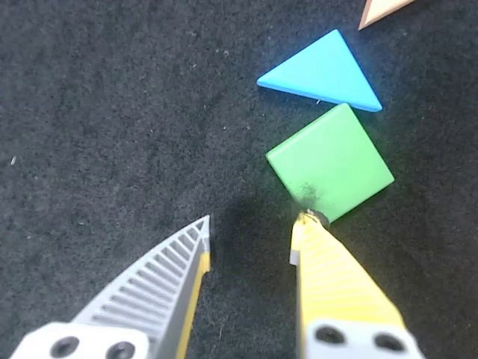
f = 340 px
**In standard image coordinates, is the x value of the light blue triangle less than half the image width?**
no

**Which way should the wrist camera pan, left or right, to bring the green square block seen at (x=331, y=167) to the middle of the image?**
right

